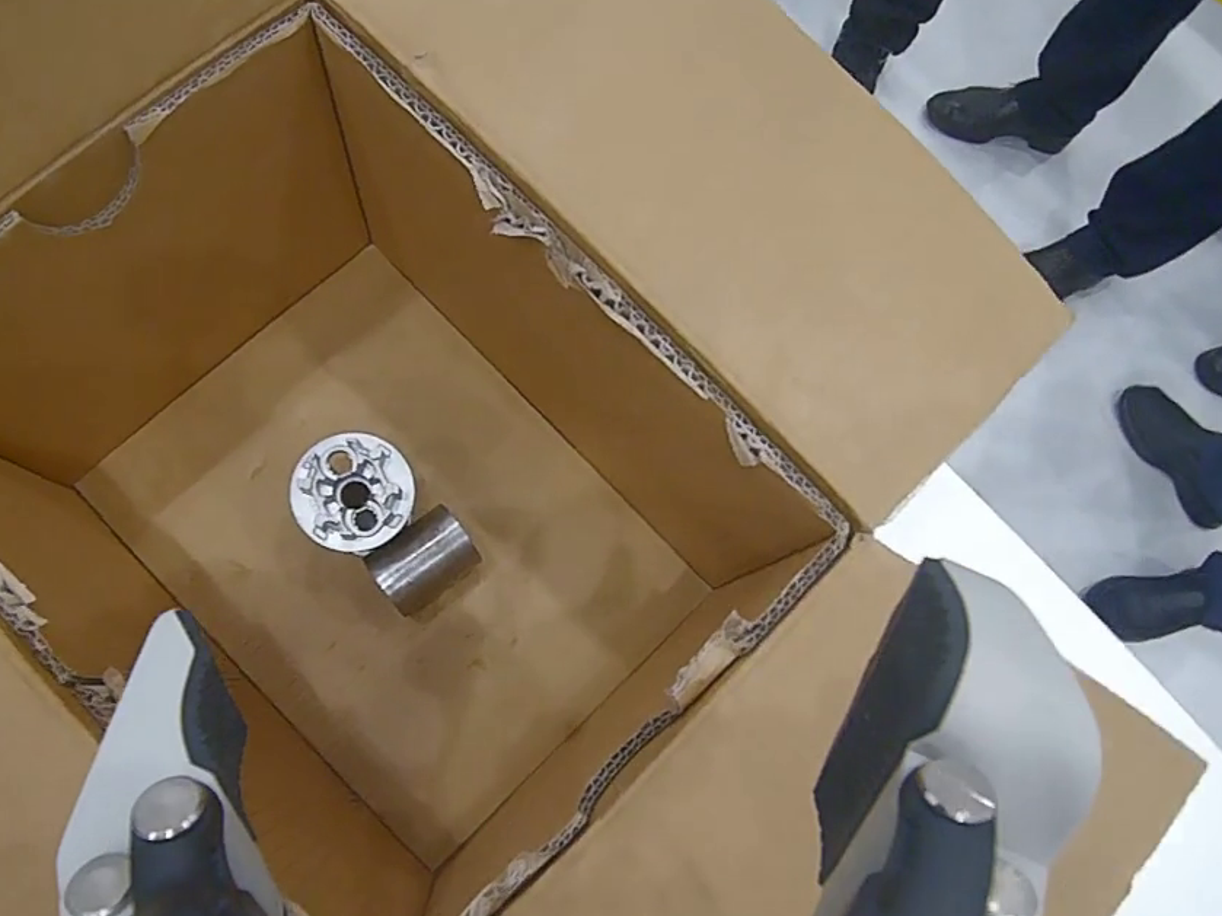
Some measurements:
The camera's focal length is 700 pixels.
Relative to the camera, the flat round disc sits at a depth of 332 mm.
Width-wise, the short dull-grey cylinder comes in at 50 mm.
The short dull-grey cylinder sits 346 mm from the camera.
